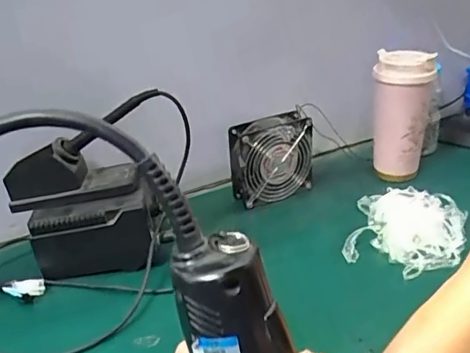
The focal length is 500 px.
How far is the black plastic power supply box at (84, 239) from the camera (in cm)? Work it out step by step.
Edge pixels: (32, 249), (155, 224)
Actual size ≈ 15.4 cm
Size in the image = √((155 - 32)² + (249 - 224)²) = 126 px
Depth = focal length · actual size / size in the image = 500 · 15.4 / 126 = 61.1 cm
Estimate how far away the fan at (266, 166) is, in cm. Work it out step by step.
Edge pixels: (270, 116), (270, 202)
Actual size ≈ 12.9 cm
Size in the image = 202 - 116 = 86 px
Depth = focal length · actual size / size in the image = 500 · 12.9 / 86 = 75.0 cm
